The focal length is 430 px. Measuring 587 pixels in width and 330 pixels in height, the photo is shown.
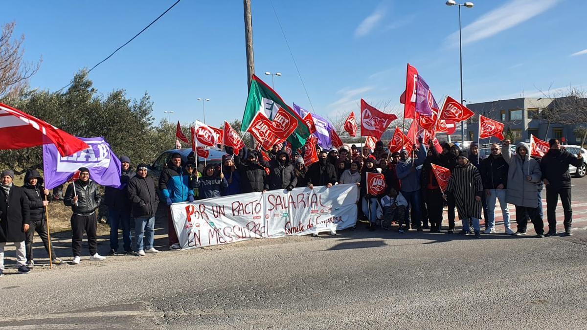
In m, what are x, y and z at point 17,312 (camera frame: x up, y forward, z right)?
(-1.65, 4.85, -3.09)

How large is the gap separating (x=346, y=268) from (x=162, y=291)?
8.52 feet

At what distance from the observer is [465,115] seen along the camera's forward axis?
10.4m

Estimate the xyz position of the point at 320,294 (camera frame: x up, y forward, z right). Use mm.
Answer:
(-1569, 5250, 323)

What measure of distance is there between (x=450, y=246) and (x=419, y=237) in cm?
92

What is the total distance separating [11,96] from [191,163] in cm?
1382

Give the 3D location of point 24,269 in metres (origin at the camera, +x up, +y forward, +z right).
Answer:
(-1.60, 6.65, -4.13)

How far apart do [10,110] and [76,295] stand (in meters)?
3.15

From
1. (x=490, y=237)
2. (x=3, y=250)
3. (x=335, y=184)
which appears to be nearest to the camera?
(x=3, y=250)

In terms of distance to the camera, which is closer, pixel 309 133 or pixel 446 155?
pixel 446 155

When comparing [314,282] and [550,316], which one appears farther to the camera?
[314,282]

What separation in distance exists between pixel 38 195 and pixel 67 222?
407 cm

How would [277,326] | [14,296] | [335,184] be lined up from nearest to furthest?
[277,326], [14,296], [335,184]

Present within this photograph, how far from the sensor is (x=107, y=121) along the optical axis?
1468cm

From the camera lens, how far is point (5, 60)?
59.9 ft

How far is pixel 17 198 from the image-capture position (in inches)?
261

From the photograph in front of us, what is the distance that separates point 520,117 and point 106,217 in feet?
184

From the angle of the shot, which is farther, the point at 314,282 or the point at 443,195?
the point at 443,195

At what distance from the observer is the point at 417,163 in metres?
9.60

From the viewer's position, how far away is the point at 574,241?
25.5 feet

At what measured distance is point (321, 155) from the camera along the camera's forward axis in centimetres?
1053

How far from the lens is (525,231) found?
861 centimetres

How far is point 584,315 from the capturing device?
14.5 ft
